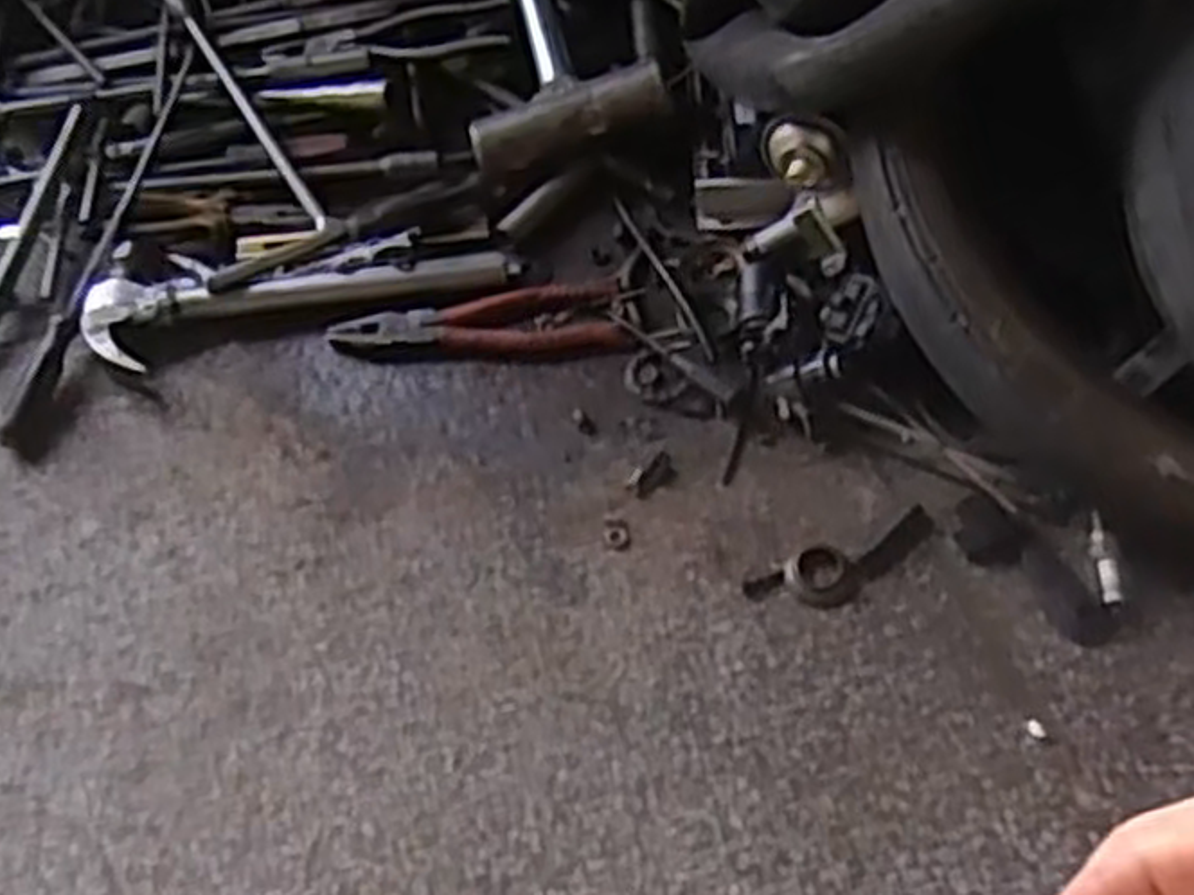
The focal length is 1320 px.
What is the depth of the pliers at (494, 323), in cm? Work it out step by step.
Opposite edges: (323, 334), (609, 306)
Physical size across the view ≈ 19.3 cm
Size in the image = √((609 - 323)² + (334 - 306)²) = 287 px
Distance = focal length · physical size / size in the image = 1320 · 19.3 / 287 = 88.8 cm
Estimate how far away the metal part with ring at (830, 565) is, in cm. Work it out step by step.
Opposite edges: (745, 597), (932, 523)
Physical size across the view ≈ 11.6 cm
Size in the image = √((932 - 745)² + (597 - 523)²) = 201 px
Distance = focal length · physical size / size in the image = 1320 · 11.6 / 201 = 76.2 cm
